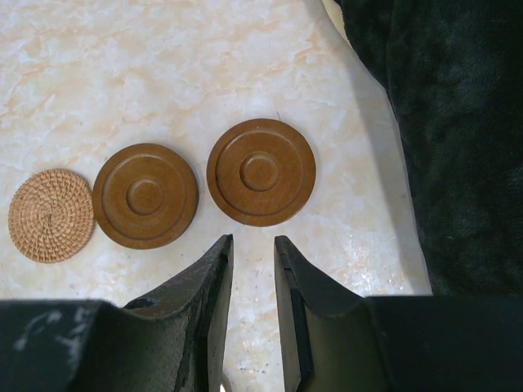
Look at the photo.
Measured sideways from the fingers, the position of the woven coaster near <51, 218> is 21.7 centimetres to the left.
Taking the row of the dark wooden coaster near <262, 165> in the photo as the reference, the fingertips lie below it.
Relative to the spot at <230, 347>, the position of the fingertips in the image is higher.
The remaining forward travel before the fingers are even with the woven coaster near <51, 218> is 11.9 centimetres.
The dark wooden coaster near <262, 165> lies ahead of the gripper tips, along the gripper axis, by 15.3 centimetres.
